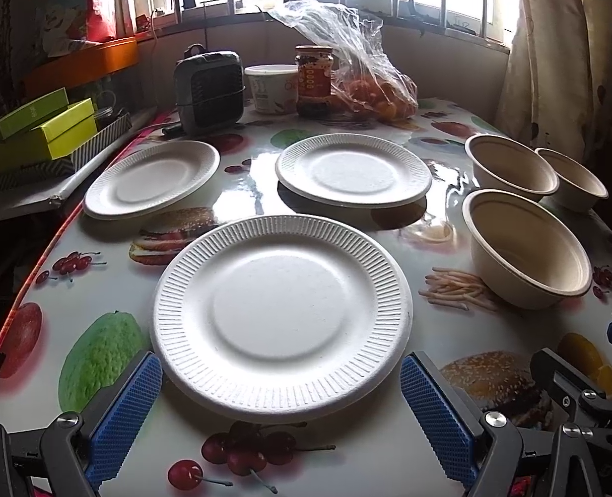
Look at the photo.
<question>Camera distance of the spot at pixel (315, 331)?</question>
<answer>19 cm</answer>
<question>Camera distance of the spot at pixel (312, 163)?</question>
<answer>36 cm</answer>
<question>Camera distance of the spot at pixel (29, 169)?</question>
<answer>39 cm</answer>
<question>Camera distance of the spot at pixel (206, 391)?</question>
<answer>15 cm</answer>
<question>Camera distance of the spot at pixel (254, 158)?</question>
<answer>38 cm</answer>
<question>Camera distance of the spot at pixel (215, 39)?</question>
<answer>64 cm</answer>
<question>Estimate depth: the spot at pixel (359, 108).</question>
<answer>52 cm</answer>
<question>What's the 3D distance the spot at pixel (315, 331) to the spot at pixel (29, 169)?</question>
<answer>59 cm</answer>
